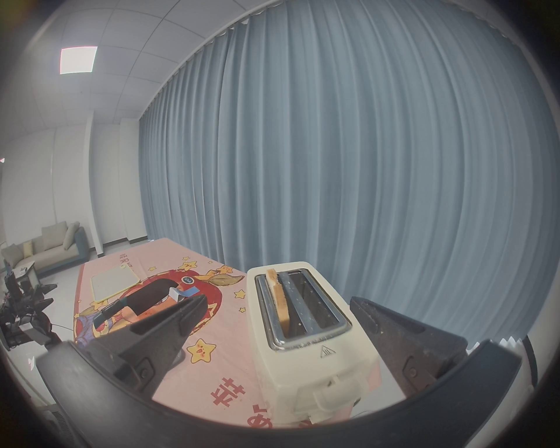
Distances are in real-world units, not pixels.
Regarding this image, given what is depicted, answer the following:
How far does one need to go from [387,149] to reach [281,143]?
1.968 feet

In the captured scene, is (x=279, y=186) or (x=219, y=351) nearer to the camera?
(x=219, y=351)

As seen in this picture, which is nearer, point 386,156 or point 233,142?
point 386,156

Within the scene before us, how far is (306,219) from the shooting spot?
89.7cm

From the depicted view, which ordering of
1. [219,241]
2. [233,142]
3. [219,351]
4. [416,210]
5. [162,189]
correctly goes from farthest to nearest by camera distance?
[162,189], [219,241], [233,142], [416,210], [219,351]

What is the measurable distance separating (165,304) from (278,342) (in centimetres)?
40.2

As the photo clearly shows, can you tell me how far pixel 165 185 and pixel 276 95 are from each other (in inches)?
73.86

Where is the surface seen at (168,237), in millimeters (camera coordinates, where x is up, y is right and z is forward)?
(-220, -1778, 2070)

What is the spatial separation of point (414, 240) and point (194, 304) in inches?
36.70

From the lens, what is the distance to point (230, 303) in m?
0.377

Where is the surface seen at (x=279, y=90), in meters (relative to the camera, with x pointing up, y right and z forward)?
(0.860, -0.003, 0.779)

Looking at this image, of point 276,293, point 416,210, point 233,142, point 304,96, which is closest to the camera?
point 276,293

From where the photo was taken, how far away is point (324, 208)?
0.822 meters

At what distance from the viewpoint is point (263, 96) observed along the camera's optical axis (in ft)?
2.703

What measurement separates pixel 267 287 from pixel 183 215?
6.042 feet

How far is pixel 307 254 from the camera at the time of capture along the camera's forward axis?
3.090 feet

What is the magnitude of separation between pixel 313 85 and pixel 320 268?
1119mm

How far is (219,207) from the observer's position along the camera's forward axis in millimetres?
1178

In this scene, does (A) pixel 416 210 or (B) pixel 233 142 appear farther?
(B) pixel 233 142

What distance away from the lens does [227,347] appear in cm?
24.6

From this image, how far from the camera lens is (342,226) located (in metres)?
0.820

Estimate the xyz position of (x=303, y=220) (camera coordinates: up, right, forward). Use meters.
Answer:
(0.022, 0.142, 0.907)

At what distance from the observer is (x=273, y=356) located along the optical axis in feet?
0.375
